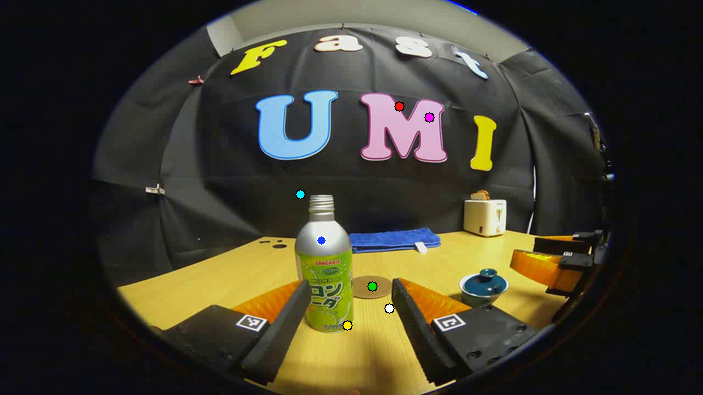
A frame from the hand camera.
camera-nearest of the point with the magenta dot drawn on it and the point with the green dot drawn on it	point with the green dot drawn on it
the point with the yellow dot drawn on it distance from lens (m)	0.182
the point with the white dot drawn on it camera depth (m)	0.235
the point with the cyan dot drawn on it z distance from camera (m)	0.654
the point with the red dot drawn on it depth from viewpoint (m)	0.605
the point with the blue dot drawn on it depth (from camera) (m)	0.166
